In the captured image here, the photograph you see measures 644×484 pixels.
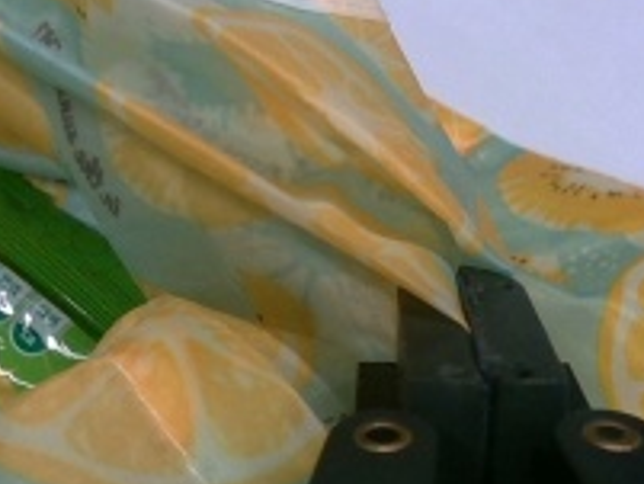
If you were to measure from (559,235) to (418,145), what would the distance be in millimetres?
62

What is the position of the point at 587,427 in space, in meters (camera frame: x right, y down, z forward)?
(0.027, 0.019, 0.068)

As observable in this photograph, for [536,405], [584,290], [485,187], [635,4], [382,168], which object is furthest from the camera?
[635,4]

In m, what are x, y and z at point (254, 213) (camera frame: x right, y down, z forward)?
(-0.009, -0.004, 0.099)

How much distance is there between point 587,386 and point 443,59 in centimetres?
11.4

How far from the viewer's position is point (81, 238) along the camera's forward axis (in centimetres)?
13.3

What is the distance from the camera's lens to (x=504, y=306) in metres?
0.09

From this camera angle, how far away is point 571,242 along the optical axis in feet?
0.48

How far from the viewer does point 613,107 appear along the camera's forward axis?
0.679ft

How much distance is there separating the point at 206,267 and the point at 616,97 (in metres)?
0.16

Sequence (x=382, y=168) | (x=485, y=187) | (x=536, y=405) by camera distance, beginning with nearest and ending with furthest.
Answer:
(x=536, y=405), (x=382, y=168), (x=485, y=187)

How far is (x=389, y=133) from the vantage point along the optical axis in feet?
0.32

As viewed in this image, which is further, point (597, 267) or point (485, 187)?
point (485, 187)

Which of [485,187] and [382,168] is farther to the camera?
[485,187]

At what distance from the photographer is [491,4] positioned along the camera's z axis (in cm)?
21.9

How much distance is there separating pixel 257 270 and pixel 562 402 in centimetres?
4.8

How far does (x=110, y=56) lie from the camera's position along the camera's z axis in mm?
103

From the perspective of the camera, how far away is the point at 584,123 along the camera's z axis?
0.663ft

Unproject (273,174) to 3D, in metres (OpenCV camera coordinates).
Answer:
(-0.006, -0.009, 0.098)

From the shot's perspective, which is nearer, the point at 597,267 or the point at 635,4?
the point at 597,267

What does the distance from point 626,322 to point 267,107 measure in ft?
0.27

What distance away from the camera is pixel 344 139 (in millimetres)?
95

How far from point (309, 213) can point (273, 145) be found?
10 mm
